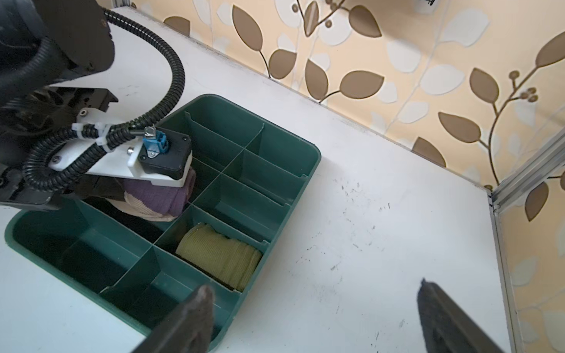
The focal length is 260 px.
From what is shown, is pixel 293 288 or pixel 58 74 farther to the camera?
pixel 293 288

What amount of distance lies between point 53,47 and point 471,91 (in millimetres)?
638

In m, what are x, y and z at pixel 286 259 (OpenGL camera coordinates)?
(0.009, -0.114, -0.399)

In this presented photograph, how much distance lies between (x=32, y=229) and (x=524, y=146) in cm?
82.2

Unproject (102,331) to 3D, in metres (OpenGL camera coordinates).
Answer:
(-0.189, -0.153, -0.322)

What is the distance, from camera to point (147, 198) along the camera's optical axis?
296 mm

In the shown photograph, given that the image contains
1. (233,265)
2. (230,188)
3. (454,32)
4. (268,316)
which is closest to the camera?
(233,265)

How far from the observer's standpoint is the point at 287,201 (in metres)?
0.444

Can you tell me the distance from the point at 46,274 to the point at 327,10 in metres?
0.616

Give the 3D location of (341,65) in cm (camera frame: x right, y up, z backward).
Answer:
(14.6, 25.7, -60.4)

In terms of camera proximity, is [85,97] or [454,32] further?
[454,32]

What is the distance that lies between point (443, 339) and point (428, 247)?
429 millimetres

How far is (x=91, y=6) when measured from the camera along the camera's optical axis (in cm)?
16.8

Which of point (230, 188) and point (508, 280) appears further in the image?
point (508, 280)

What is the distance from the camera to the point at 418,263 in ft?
1.402

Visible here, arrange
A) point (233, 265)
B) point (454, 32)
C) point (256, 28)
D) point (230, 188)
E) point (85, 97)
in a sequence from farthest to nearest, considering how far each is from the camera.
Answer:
1. point (256, 28)
2. point (454, 32)
3. point (230, 188)
4. point (233, 265)
5. point (85, 97)

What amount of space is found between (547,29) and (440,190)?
0.337 metres

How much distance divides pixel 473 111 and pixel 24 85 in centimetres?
67.2

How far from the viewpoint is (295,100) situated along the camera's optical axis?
655 millimetres

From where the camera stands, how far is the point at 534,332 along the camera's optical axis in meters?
0.409

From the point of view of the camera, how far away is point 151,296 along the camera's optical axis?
0.346m

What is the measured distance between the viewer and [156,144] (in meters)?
0.214

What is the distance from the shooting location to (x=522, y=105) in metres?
0.464
